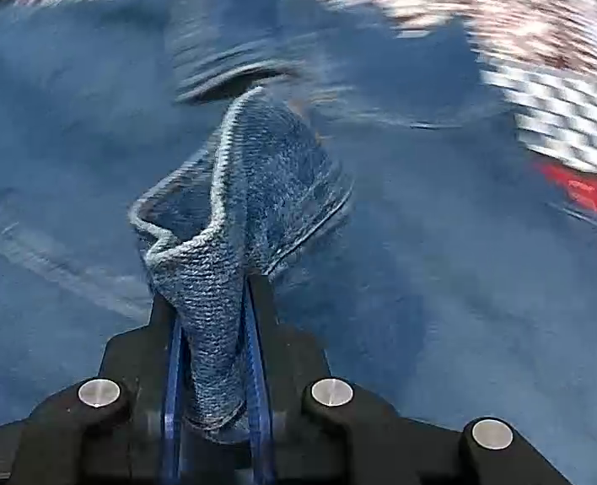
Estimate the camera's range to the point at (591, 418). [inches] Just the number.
7.4
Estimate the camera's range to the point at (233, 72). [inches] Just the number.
9.0
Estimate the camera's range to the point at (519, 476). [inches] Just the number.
2.7
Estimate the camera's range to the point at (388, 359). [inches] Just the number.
7.8
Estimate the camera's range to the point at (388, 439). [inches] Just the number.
2.9
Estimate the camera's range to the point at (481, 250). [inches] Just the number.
8.7
